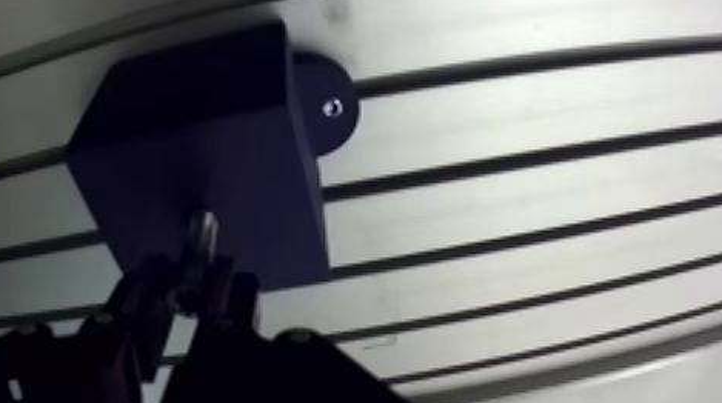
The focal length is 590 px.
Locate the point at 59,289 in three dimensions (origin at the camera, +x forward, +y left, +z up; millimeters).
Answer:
(295, 167, -49)

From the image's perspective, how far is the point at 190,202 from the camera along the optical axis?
0.184 meters

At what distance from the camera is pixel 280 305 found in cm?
31.6

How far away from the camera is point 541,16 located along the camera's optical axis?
0.234m

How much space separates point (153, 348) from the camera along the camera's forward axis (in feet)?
0.469

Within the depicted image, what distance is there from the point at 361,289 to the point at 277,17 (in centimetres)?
15.4

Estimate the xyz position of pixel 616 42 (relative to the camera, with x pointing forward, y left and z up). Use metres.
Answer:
(0.243, -0.117, 0.072)

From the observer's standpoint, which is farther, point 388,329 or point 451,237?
point 388,329

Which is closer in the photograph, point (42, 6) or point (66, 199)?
point (42, 6)

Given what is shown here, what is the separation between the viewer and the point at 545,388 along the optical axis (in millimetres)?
376

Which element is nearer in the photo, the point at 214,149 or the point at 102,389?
the point at 102,389

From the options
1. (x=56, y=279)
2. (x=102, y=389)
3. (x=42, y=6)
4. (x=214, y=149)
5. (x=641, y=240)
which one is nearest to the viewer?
(x=102, y=389)

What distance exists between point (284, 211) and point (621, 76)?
0.173m

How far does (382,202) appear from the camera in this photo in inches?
11.16

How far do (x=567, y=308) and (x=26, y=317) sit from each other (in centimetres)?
33.0

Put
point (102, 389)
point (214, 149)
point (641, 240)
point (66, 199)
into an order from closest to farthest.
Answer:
point (102, 389)
point (214, 149)
point (66, 199)
point (641, 240)

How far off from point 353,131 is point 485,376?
0.213 meters

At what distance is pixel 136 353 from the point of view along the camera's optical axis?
0.436 ft

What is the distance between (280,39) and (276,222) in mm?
69

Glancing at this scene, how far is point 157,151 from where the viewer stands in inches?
6.80

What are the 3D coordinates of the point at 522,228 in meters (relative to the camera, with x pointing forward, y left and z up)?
(0.301, -0.085, -0.014)

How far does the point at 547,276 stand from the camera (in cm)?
32.3

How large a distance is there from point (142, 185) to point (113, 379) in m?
0.079
